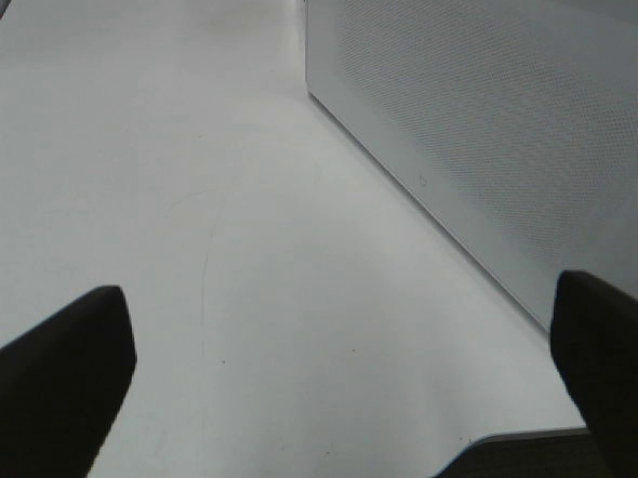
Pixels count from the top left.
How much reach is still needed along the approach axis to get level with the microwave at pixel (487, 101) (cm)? 22.7 cm
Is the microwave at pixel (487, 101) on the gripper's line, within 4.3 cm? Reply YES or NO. NO
